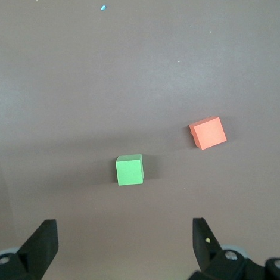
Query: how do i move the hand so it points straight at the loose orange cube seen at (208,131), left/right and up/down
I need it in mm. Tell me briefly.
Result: Shift 169 mm right and 31 mm up.
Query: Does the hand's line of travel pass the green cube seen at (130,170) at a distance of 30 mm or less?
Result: Nope
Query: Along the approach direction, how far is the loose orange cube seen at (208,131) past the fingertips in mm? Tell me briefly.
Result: 371 mm along the approach axis.
